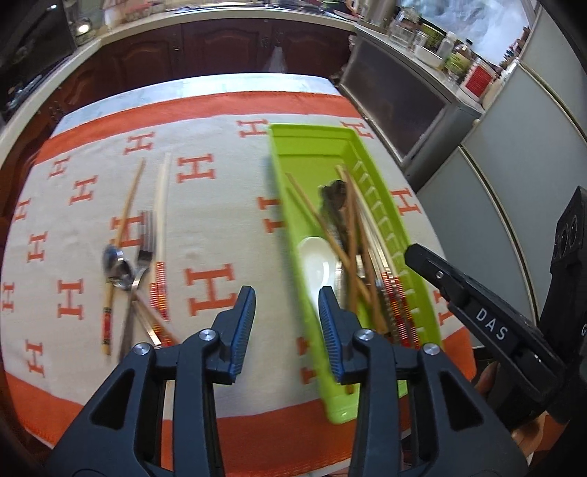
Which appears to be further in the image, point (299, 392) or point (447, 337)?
point (447, 337)

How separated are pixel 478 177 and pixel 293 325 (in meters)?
0.592

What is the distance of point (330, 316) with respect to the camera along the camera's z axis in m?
0.094

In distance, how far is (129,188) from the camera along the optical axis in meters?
0.224

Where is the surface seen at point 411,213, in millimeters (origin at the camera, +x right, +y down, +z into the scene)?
(170, -23, 278)

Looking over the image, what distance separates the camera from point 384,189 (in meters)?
0.227

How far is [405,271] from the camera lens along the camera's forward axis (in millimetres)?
201

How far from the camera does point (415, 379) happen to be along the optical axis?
6.1 cm

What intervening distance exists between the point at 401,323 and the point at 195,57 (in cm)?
104.2

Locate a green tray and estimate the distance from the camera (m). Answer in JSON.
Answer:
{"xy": [286, 206], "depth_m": 0.191}

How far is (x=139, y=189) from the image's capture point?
0.226 m

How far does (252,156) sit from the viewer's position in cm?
27.5

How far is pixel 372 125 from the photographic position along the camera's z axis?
754mm

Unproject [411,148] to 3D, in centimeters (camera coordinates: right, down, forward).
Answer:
(40.5, -26.7, 62.2)

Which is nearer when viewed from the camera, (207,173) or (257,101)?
(207,173)

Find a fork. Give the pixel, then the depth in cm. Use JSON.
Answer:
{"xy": [143, 253], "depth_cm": 19.0}

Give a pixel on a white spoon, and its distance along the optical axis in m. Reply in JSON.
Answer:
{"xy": [317, 264], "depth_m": 0.209}

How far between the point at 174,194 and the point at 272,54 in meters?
0.874

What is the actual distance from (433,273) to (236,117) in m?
0.326

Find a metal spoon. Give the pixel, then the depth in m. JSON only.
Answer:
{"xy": [114, 261], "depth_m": 0.175}

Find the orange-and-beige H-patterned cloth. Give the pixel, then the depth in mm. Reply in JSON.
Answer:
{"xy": [213, 220], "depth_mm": 225}

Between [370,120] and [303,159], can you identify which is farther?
[370,120]
